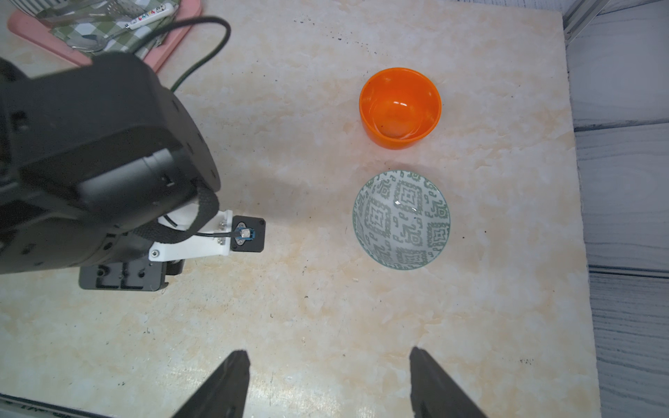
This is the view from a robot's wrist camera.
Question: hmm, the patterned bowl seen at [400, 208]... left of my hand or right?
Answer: right

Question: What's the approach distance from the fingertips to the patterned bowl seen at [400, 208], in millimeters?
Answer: 225 mm

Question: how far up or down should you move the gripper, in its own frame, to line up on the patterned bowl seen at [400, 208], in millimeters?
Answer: down 37 mm

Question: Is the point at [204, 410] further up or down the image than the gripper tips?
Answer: down

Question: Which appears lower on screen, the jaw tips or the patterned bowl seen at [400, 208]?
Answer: the jaw tips

